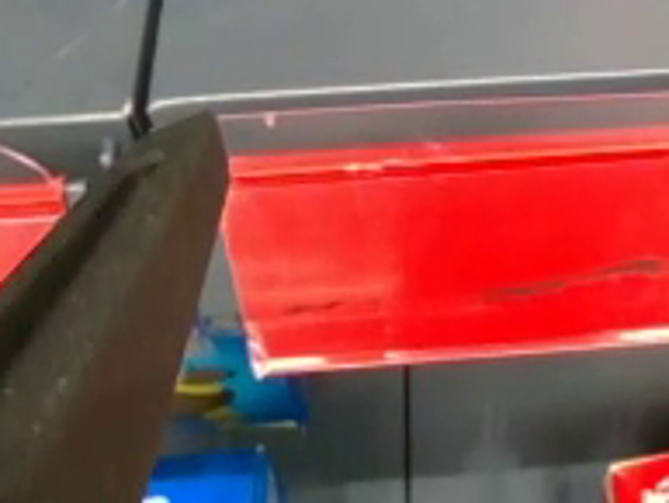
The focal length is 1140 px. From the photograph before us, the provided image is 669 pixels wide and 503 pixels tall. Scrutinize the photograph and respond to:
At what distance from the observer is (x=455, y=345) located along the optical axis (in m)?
0.195

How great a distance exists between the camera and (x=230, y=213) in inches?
7.31

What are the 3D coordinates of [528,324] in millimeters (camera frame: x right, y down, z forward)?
(33, 12, 191)

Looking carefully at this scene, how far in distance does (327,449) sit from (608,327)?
40.6cm

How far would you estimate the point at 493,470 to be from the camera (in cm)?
56.3

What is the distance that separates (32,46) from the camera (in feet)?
0.656

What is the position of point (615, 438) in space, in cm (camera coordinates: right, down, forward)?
(14.0, 9.4, 55.4)

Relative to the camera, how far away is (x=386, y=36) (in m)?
0.188

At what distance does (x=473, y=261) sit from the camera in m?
0.185

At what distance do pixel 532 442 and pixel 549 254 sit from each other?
15.71 inches

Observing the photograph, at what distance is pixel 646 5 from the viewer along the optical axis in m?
0.183

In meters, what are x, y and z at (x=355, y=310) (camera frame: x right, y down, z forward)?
(0.004, 0.010, 0.193)

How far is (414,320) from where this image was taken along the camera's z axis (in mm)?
193

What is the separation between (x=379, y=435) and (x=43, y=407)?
50.0cm

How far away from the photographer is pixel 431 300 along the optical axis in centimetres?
19.0

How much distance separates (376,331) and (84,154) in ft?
0.178
